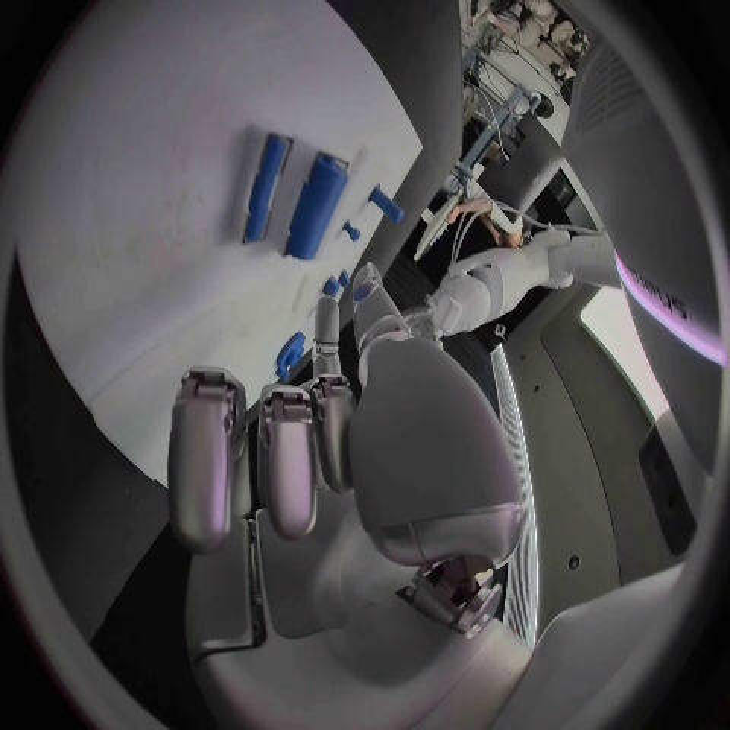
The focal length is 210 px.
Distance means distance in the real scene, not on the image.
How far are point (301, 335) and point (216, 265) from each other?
223 millimetres

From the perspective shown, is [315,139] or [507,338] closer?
[315,139]

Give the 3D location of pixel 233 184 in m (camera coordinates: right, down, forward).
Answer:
(-0.068, -0.078, 0.082)

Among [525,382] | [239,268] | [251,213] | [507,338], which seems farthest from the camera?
[507,338]

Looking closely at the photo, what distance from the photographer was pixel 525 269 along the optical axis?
1.077ft

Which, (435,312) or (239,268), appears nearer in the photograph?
(239,268)

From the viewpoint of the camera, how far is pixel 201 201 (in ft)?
0.234

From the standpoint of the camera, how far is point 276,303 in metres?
0.212

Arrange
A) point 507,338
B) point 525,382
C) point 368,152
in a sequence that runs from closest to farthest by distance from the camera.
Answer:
point 368,152 → point 525,382 → point 507,338

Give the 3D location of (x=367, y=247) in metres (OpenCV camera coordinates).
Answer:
(0.015, -0.184, 0.375)

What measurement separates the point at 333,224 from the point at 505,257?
34.7 centimetres

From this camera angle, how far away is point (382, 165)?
7.62 inches

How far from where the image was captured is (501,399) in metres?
2.241

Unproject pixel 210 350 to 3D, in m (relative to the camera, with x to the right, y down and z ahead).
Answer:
(-0.128, -0.009, 0.149)

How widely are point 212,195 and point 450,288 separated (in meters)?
0.360

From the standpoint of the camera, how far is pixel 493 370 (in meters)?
2.626

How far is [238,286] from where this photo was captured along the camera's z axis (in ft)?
0.457

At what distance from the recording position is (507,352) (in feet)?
8.274

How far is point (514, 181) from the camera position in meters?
0.850

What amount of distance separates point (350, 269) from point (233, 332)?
0.245m

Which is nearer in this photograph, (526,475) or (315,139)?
(315,139)

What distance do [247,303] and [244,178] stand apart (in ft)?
0.311

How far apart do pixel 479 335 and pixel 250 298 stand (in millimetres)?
3216
